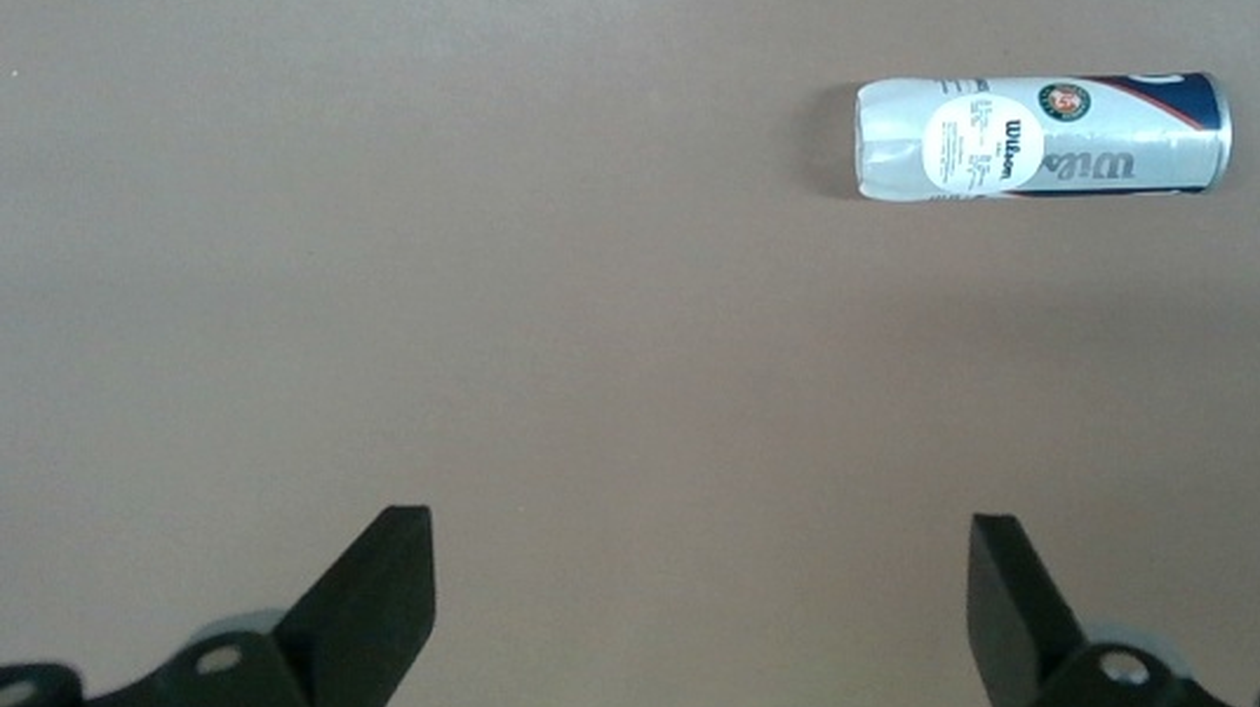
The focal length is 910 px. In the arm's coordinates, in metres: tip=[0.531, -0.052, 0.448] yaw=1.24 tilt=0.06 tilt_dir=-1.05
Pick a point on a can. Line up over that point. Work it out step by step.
Can: at (936, 139)
Spot straight below the gripper: (772, 223)
Gap right in the picture ~ 0.098 m
Gap up in the picture ~ 0.058 m
Picture right, in the arm's axes = (cos(yaw), sin(yaw)) = (cos(1.24), sin(1.24)) = (0.325, 0.946)
Picture up, in the arm's axes = (-sin(yaw), cos(yaw)) = (-0.946, 0.325)
Move = gap right * picture right + gap up * picture up = 0.098 * (0.325, 0.946) + 0.058 * (-0.946, 0.325) = (-0.023, 0.112) m
Target = tip + move = (0.531, -0.052) + (-0.023, 0.112) = (0.508, 0.060) m
Length of the move = sqrt((-0.023)**2 + 0.112**2) = 0.114 m
Lined up already (within 0.02 m)? 0.114 >= 0.02, so no
